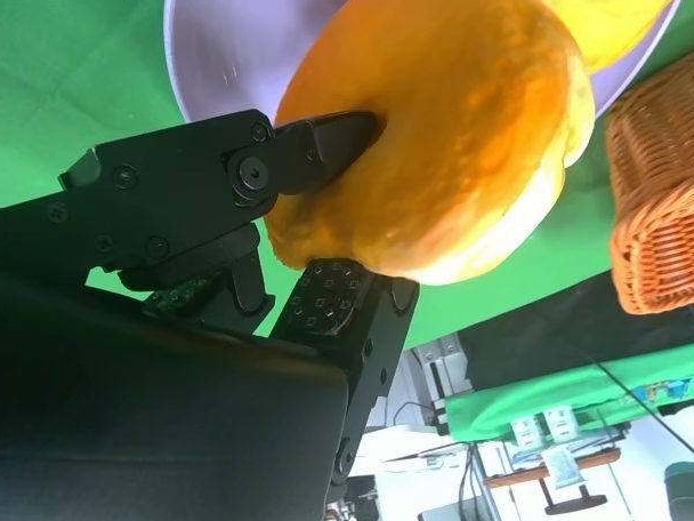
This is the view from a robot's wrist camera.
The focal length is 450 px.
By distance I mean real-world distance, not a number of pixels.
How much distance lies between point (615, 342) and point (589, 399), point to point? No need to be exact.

0.12 m

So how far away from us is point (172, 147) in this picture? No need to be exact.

0.09 m

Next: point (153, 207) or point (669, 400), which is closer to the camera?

point (153, 207)

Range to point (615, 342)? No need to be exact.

0.71 m

